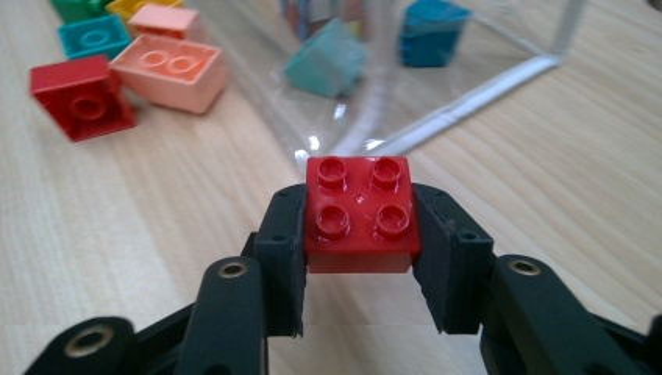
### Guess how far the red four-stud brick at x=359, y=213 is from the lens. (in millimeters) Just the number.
94

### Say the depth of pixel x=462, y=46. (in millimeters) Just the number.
237

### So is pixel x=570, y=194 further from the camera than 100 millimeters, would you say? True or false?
True.

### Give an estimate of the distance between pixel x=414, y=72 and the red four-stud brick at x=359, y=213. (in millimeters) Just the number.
154

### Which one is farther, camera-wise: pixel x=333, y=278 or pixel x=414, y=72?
pixel x=414, y=72

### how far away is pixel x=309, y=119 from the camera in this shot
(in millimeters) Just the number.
189

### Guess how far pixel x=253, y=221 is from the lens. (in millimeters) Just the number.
151

